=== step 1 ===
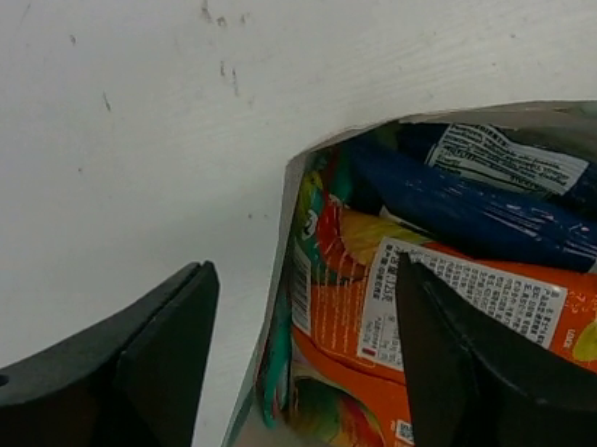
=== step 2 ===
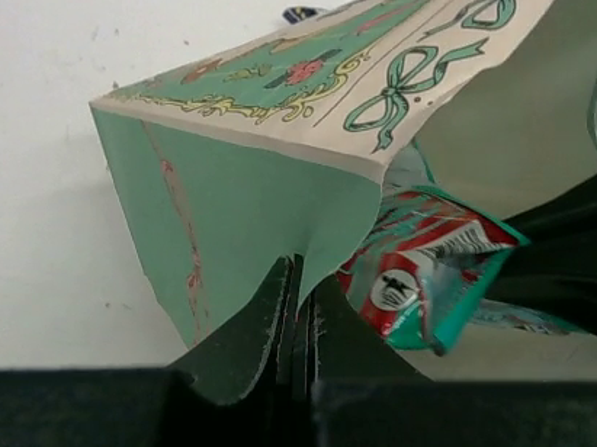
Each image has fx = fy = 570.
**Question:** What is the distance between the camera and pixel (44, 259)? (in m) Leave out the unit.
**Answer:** 0.369

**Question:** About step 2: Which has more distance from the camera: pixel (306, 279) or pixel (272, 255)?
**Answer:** pixel (272, 255)

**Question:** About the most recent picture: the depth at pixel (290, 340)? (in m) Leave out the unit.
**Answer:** 0.097

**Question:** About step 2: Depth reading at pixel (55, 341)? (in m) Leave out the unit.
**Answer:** 0.349

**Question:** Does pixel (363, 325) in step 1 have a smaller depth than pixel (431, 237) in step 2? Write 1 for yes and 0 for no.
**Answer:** 0

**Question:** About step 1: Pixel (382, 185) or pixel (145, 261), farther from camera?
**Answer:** pixel (145, 261)

